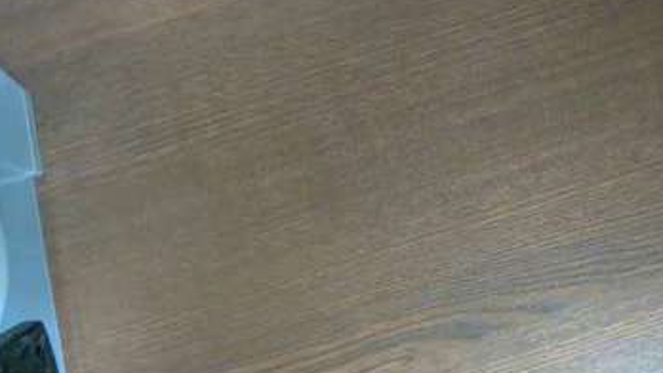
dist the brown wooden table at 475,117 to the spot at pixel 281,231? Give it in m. 0.152 meters
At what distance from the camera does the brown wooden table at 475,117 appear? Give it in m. 0.417 meters
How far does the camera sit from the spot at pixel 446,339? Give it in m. 0.396 meters
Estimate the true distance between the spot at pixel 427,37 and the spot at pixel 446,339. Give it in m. 0.204 meters
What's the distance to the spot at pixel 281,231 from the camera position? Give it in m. 0.414 meters
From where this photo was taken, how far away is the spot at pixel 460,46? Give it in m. 0.426 meters
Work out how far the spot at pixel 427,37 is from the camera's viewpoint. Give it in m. 0.428 meters
